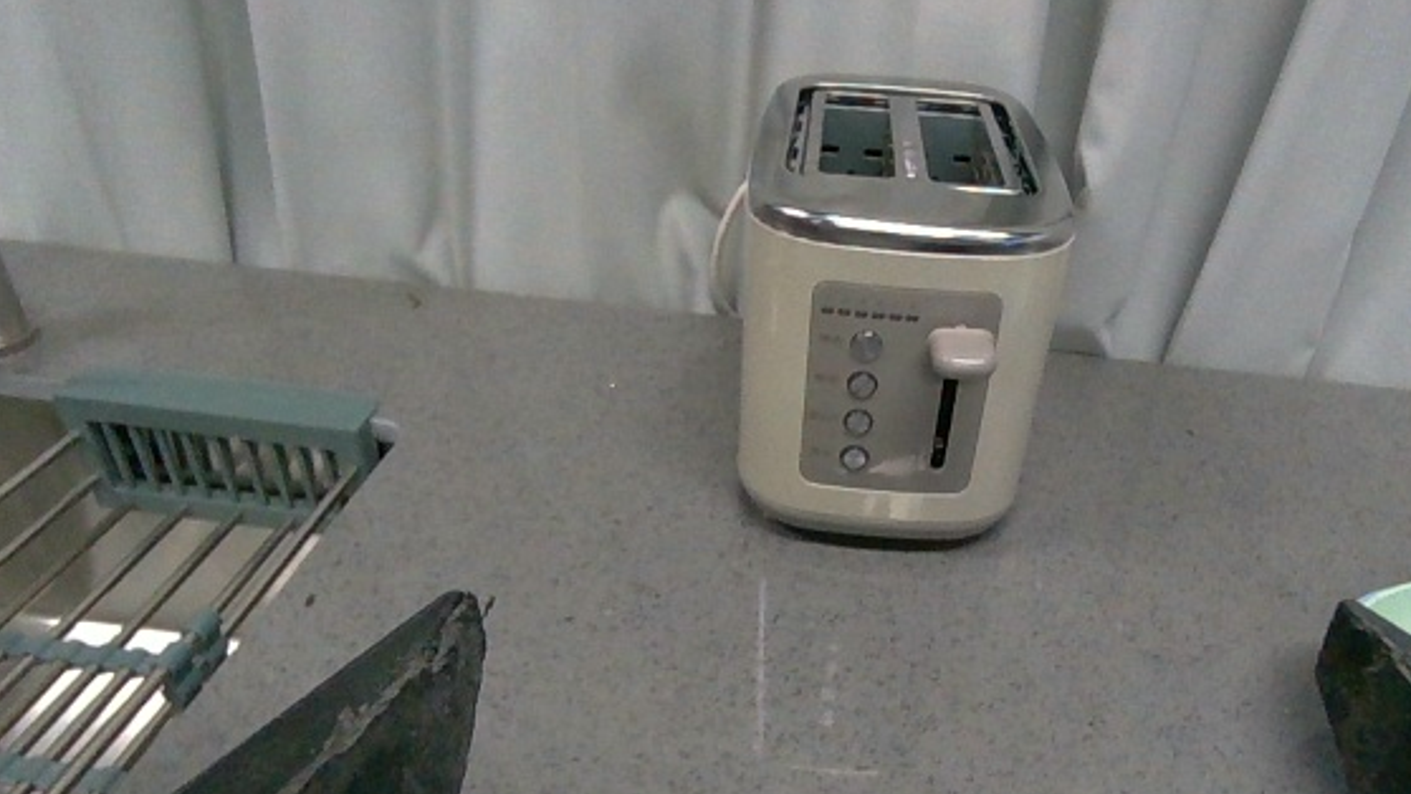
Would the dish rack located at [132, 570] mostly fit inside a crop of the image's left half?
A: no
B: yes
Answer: B
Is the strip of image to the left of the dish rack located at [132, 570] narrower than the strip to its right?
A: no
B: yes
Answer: B
